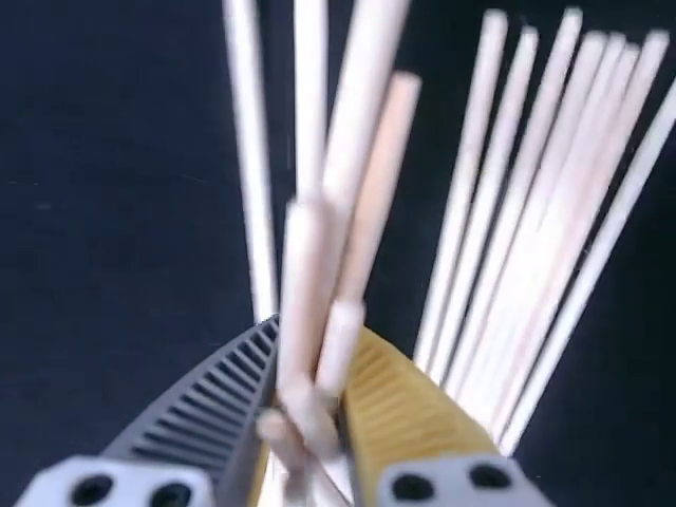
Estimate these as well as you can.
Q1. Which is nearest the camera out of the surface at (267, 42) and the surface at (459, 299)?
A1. Of the surface at (267, 42) and the surface at (459, 299), the lower depth value goes to the surface at (267, 42).

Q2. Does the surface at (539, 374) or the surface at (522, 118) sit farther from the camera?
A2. Measured from the camera, the farther of the surface at (539, 374) and the surface at (522, 118) is the surface at (539, 374).

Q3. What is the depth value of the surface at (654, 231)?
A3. The z-distance from the camera to the surface at (654, 231) is 16 cm.

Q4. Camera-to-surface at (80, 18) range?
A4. Seen from the camera, the surface at (80, 18) lies at a depth of 14 cm.

